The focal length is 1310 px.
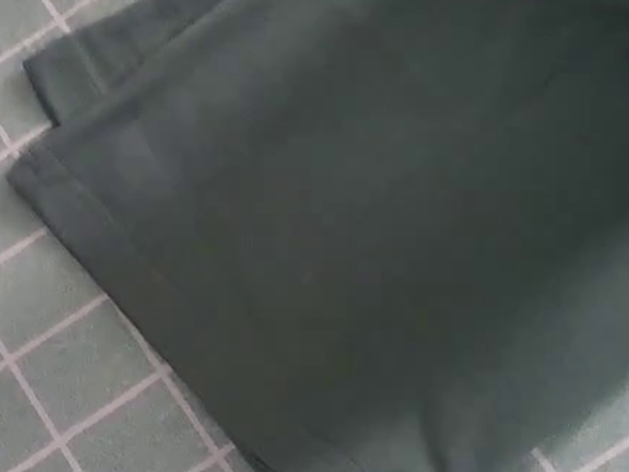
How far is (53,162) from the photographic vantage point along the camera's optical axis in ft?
1.737

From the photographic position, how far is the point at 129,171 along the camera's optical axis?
527mm

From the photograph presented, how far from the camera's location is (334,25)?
0.543 meters

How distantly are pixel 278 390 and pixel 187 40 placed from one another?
0.501ft

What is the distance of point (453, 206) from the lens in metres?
0.506

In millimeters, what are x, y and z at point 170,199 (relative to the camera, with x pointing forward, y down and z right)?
(522, -15, -57)

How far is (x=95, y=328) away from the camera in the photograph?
0.510 meters

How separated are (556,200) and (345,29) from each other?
0.373 feet

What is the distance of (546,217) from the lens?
0.492 meters

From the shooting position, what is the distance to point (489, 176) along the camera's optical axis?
19.99 inches

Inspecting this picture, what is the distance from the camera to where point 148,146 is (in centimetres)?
52.9

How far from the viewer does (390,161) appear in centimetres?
52.2

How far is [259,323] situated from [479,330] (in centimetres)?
8.4

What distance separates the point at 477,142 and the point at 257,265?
0.096 m

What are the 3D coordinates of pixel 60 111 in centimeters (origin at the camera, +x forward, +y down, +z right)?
(54.1, -5.2, -10.5)

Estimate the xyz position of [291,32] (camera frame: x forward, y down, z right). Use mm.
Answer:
(543, -82, -10)

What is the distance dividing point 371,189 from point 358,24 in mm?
71
